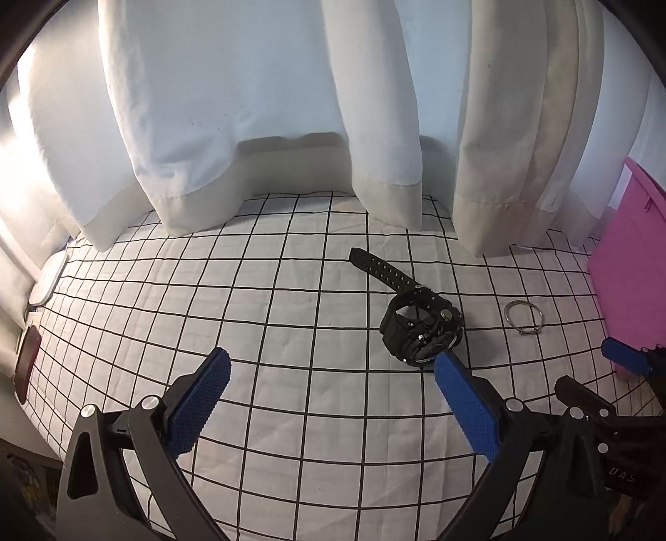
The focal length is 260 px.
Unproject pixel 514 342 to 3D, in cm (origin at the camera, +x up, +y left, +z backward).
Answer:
(-6.4, -18.0, -20.1)

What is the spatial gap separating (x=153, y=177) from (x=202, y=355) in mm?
222

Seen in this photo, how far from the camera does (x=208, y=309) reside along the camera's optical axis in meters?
0.243

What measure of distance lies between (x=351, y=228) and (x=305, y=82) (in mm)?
189

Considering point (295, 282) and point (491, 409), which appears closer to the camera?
point (491, 409)

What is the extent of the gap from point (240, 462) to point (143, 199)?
42.9cm

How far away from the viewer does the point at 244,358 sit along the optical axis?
21.2 centimetres

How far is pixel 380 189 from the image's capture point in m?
0.254

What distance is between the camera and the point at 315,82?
232 millimetres

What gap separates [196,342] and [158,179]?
202 mm

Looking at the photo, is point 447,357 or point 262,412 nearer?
point 447,357

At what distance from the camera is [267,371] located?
20.4 centimetres

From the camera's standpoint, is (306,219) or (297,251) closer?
(297,251)

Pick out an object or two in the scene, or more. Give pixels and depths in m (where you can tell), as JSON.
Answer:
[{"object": "red-cased phone", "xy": [26, 366]}, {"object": "black wristwatch", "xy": [421, 329], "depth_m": 0.169}, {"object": "thin silver bangle", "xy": [523, 317]}, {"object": "checked cloth", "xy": [250, 312], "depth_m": 0.239}]

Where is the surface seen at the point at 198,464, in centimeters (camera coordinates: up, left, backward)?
(-15.9, 11.4, -15.1)

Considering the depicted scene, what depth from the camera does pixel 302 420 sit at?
0.179 meters

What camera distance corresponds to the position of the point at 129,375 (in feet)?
0.644

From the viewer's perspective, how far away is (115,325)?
233 millimetres
